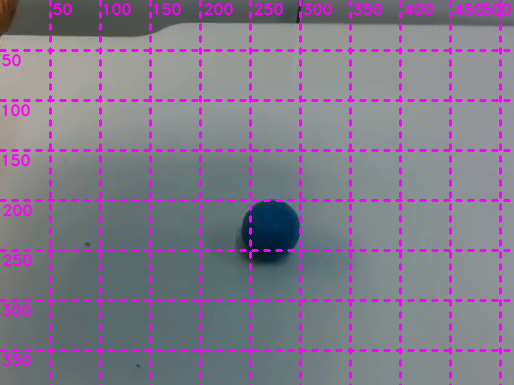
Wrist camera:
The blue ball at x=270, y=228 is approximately 4 cm in width.
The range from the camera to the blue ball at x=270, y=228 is 50 cm.
